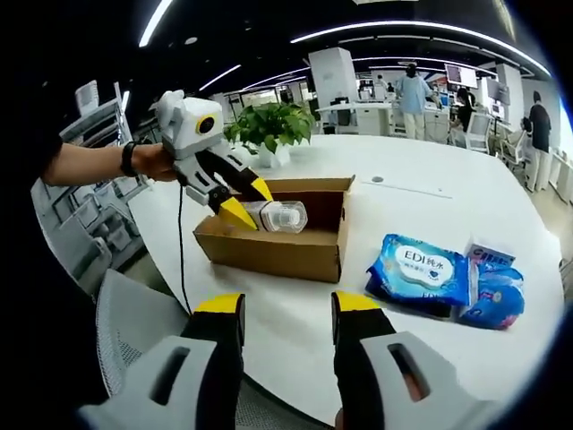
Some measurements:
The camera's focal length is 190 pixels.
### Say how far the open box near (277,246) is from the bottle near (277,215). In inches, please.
Somewhere around 4.2 in.

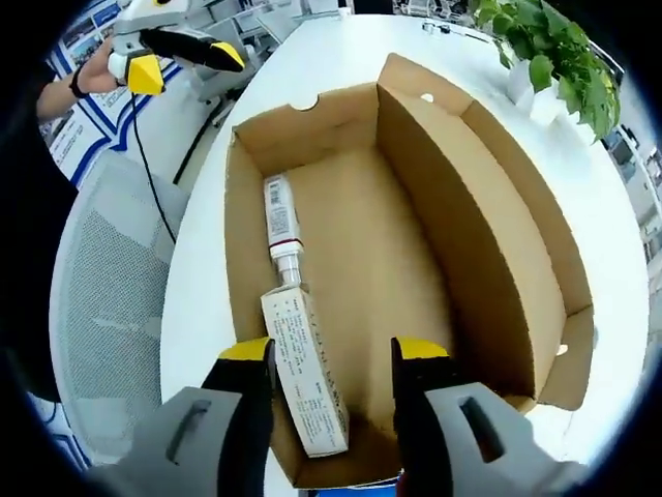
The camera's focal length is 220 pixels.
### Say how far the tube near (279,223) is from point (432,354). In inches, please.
Somewhere around 6.2 in.

